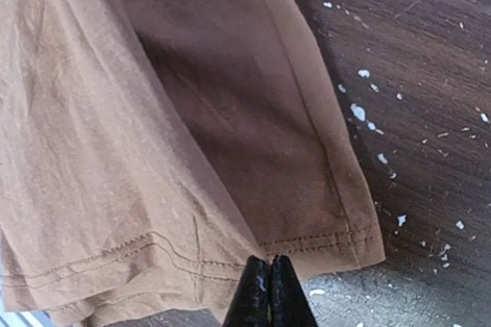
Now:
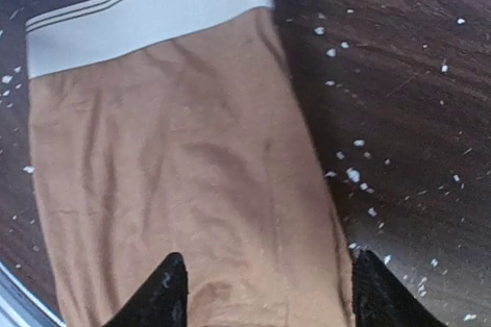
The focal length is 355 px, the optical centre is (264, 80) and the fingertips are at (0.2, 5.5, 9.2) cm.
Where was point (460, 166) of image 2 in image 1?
[488, 102]
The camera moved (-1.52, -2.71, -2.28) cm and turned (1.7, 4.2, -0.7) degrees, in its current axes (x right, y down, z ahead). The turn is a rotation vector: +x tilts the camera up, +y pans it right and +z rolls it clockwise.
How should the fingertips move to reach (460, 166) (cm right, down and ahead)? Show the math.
Match in image 1: (488, 102)
Lens distortion: too large to triangulate
Estimated depth ≈ 14.5 cm
Right of the camera ≈ 9.1 cm
Down from the camera ≈ 4.0 cm
Offset = (right, down, depth) - fingertips = (9.1, 4.0, 14.5) - (0.2, 5.5, 9.2) = (8.9, -1.5, 5.3) cm
Would closing now pinch that exact spot? no
